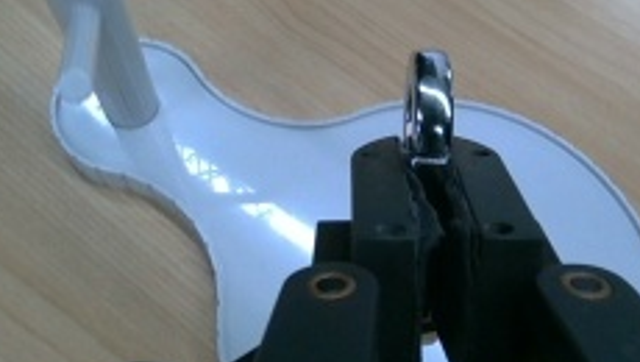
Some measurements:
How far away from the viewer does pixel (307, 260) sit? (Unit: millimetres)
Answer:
It's about 222 mm away.
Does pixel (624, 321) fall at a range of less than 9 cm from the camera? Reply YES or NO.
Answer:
YES.
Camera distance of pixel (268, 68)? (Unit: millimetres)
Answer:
The depth is 261 mm.
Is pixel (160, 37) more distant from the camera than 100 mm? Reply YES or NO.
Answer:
YES.
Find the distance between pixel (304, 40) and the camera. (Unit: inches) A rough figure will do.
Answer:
Looks like 10 in.
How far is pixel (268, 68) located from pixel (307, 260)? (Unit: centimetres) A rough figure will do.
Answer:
About 9 cm, straight-line.
